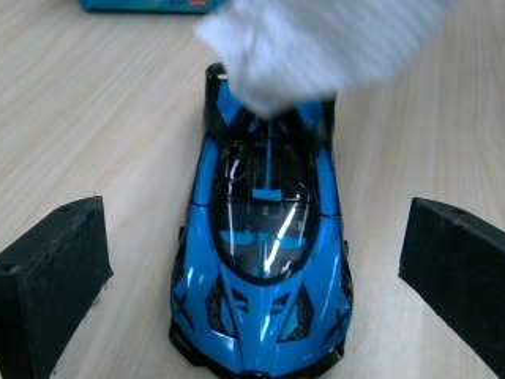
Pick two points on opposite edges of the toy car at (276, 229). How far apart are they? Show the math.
Actual size ≈ 6.4 cm
Opposite edges: (187, 214), (344, 242)
Size in the image = √((344 - 187)² + (242 - 214)²) = 159 px
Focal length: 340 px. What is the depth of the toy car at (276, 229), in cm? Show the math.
Distance = focal length · actual size / size in the image = 340 · 6.4 / 159 = 13.7 cm
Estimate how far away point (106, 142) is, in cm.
19.5
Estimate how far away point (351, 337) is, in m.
0.137
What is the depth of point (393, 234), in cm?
16.3
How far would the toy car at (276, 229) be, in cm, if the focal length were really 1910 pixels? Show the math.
Distance = focal length · actual size / size in the image = 1910 · 6.4 / 159 = 76.9 cm
